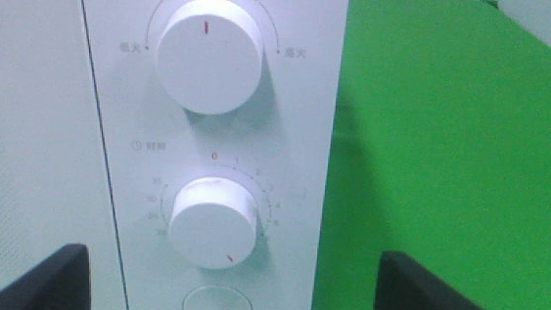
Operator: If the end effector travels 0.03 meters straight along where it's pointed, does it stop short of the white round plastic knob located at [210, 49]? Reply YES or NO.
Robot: YES
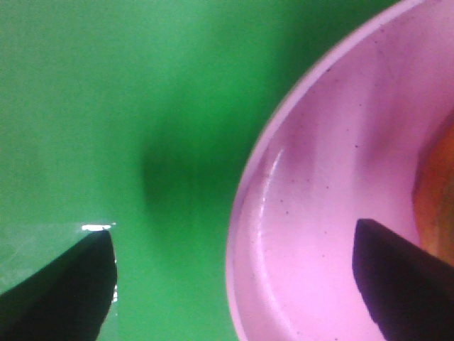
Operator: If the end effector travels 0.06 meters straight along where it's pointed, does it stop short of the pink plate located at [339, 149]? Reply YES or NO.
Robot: NO
